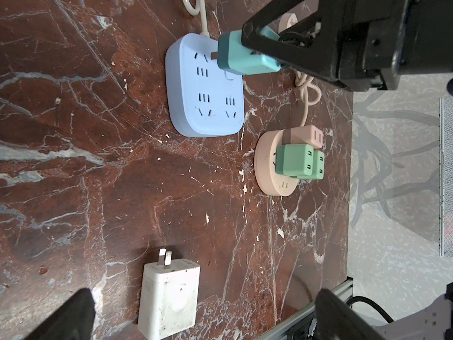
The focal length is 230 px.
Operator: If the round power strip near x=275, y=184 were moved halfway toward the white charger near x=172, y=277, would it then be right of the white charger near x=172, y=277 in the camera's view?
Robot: Yes
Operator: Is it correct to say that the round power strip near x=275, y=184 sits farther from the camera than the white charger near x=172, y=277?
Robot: Yes
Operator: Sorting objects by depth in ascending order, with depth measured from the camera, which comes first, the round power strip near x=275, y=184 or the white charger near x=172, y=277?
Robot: The white charger
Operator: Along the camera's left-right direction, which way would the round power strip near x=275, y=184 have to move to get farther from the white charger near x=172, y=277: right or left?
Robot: Right
